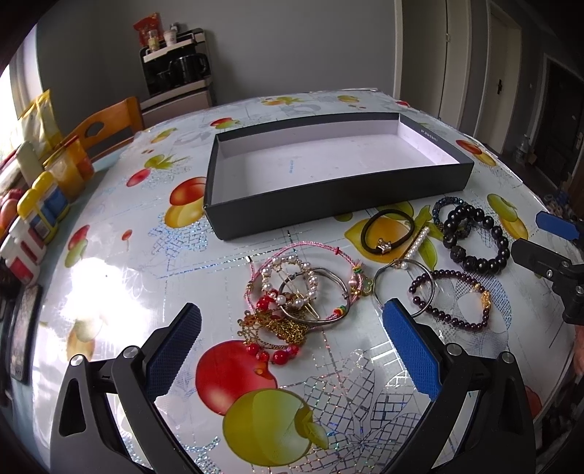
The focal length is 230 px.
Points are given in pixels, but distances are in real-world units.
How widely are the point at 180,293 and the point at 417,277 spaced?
18.4 centimetres

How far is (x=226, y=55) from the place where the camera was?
3.125ft

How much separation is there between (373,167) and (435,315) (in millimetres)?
188

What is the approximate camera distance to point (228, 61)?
0.988 m

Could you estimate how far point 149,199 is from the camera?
0.258 metres

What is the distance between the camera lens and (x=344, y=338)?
12.9 centimetres

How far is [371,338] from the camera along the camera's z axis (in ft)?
0.416

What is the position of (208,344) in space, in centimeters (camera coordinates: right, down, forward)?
(-5.6, 7.0, 13.2)

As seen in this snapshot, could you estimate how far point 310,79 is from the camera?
3.876 feet

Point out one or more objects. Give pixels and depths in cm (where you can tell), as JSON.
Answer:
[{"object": "empty black box", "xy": [329, 204], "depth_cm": 19.0}, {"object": "purple bead bracelet", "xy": [453, 303]}, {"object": "silver bangle", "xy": [403, 288]}, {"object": "black hair tie", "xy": [387, 233]}]

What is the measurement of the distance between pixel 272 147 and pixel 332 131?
94 mm

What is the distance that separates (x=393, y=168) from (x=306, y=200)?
5.65 inches

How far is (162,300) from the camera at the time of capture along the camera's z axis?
0.156 meters

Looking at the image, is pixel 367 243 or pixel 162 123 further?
pixel 162 123

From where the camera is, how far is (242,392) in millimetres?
111

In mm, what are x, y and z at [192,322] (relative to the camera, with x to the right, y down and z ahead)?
(-49, 40, 98)

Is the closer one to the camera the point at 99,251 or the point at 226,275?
the point at 226,275
